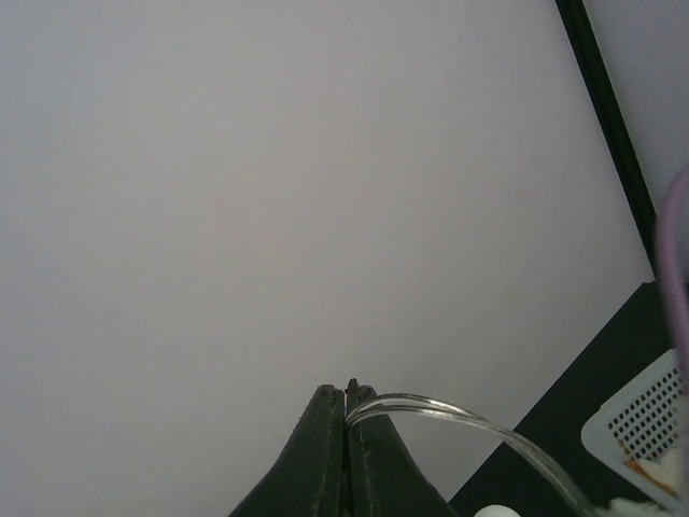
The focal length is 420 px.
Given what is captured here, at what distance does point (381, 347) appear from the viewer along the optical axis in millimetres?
623

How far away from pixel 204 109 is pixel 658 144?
82.5 centimetres

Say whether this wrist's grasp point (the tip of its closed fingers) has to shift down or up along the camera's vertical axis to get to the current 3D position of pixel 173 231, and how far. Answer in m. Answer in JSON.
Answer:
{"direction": "up", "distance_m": 0.069}

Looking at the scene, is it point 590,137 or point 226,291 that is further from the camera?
point 590,137

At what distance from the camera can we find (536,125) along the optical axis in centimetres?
74.6

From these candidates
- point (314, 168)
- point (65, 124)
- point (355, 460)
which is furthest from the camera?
point (314, 168)

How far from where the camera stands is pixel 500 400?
73.0 centimetres

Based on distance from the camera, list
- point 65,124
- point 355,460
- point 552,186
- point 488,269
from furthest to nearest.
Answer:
point 552,186 → point 488,269 → point 65,124 → point 355,460

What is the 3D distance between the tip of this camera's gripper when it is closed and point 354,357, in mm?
520

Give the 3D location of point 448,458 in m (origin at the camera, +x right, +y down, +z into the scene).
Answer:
(0.167, 0.320, 0.683)

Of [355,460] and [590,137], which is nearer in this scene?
[355,460]

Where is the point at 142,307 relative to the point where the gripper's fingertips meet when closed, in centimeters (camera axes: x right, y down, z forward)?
(-23.4, 2.0, 38.8)

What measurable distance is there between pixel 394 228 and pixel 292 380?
0.851ft

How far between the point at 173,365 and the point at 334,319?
212 millimetres

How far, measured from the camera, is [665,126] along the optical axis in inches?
30.42

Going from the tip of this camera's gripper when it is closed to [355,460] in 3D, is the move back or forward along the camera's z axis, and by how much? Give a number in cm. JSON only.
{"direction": "back", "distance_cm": 3.2}

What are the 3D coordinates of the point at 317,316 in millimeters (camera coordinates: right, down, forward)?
(-39, 74, 577)

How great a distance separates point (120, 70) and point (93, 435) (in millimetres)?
406

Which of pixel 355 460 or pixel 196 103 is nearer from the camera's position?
pixel 355 460

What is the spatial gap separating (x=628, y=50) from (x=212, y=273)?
2.656ft

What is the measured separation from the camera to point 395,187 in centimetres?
62.2

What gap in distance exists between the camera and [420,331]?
0.652 m

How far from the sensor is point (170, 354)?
0.498 metres

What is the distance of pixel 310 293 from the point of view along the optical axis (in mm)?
571

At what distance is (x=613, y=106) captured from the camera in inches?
31.77

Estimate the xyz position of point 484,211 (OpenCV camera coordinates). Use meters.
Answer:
(0.231, -0.083, 0.700)

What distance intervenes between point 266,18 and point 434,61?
263mm
